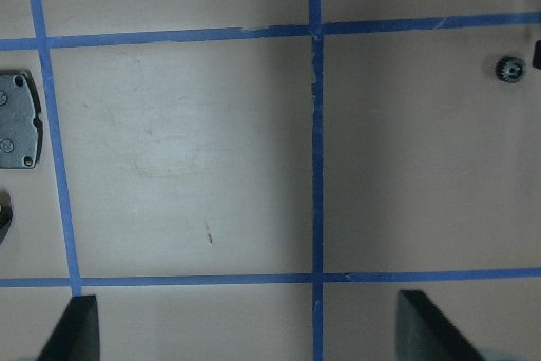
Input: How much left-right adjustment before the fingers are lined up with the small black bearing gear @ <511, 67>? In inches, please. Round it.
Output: Right 10 in
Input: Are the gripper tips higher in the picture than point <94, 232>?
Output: No
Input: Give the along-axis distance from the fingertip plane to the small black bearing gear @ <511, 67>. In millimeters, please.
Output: ~260 mm
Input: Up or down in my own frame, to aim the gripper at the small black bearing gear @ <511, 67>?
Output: Up
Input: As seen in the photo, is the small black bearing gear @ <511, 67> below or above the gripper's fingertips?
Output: Above
